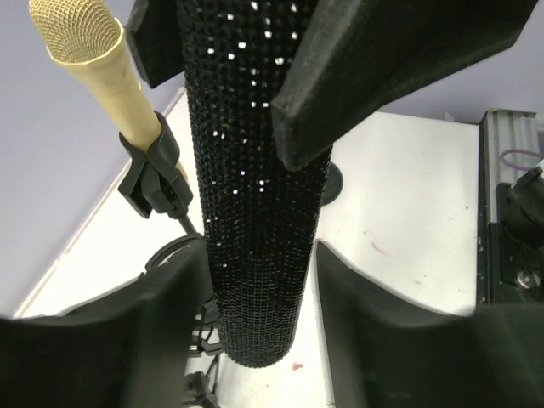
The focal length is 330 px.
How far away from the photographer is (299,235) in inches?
3.99

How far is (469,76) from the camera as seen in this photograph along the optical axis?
2.208 feet

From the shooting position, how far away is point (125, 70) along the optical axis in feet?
0.764

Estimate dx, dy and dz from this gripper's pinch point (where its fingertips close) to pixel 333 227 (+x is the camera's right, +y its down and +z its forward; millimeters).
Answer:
(113, 16, 451)

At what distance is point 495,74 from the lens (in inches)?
25.75

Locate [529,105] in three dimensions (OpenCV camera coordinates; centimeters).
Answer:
(53.2, -21.3, 68.4)

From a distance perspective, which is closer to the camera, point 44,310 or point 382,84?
point 382,84

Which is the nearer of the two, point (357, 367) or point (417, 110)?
point (357, 367)

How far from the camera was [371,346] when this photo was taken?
67 mm

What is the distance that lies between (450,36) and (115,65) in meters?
0.213

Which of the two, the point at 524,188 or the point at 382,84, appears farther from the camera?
the point at 524,188

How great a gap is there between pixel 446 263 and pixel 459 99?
394 mm

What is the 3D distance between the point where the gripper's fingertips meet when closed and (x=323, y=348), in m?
0.395

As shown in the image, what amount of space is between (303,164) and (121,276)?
1.989 ft

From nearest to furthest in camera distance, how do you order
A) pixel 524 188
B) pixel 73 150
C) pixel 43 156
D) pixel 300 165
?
pixel 300 165
pixel 524 188
pixel 43 156
pixel 73 150

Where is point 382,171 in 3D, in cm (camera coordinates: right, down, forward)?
(21.4, -7.3, 66.0)

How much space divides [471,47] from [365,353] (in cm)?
7.6

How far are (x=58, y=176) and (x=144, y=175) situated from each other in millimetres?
431

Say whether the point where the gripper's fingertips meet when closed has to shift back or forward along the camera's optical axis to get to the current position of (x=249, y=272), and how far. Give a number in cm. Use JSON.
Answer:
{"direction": "back", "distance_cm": 4.0}

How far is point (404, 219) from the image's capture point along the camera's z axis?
594mm

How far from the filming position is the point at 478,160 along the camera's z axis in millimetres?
651

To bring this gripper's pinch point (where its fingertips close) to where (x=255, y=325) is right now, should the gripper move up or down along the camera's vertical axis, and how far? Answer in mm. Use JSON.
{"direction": "down", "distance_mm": 28}

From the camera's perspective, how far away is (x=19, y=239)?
55.6 centimetres

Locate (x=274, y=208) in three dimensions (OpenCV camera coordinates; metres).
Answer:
(0.000, 0.000, 0.091)

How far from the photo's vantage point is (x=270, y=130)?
0.074 m

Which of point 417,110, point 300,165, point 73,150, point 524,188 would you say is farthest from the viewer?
point 417,110

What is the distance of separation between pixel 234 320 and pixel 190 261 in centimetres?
3.0
